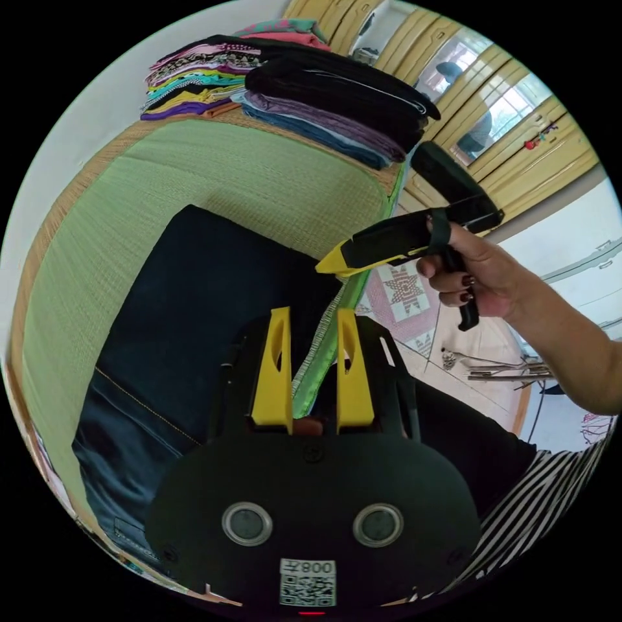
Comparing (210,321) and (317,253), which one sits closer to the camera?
(210,321)

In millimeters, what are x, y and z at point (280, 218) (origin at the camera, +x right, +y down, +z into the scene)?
(-65, -185, 309)

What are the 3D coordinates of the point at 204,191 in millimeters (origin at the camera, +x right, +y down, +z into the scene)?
(-230, -261, 283)

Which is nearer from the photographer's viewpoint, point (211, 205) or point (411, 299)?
point (211, 205)

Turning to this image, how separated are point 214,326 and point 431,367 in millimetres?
1566

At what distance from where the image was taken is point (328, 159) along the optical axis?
382mm

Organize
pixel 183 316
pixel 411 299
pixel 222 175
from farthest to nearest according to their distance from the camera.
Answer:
1. pixel 411 299
2. pixel 222 175
3. pixel 183 316

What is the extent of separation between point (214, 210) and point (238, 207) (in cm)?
4.6

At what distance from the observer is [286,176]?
33.7cm

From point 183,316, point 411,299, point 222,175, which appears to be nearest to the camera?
point 183,316

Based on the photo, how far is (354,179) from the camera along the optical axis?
1.251 feet

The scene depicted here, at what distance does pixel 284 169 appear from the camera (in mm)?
341

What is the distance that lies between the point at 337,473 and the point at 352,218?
15.97 inches

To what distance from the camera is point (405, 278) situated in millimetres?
1304

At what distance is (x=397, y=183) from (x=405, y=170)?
0.446 ft

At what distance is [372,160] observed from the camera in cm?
39.3

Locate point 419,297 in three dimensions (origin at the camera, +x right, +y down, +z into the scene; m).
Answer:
(0.840, -0.159, 1.325)

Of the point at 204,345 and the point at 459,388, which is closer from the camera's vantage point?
the point at 204,345

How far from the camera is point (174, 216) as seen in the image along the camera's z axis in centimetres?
23.3

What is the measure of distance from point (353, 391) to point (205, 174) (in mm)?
493

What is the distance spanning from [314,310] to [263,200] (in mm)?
249

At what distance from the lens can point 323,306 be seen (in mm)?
258

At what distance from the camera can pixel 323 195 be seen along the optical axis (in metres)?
0.346
